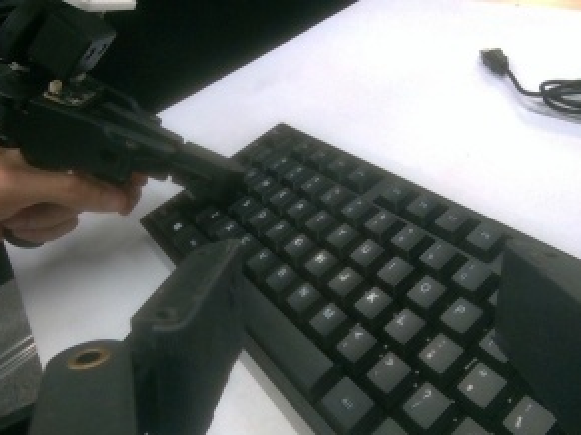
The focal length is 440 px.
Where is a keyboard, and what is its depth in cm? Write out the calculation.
Location: (374, 264)
Edge pixels: (304, 416), (521, 234)
Apparent span = sqrt((521 - 304)^2 + (416 - 234)^2) = 283 px
True span ≈ 12.6 cm
Depth = focal length * true span / apparent span = 440 * 12.6 / 283 = 19.6 cm
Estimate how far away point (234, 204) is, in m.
0.27
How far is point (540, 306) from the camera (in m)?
0.08
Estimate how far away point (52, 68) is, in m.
0.23
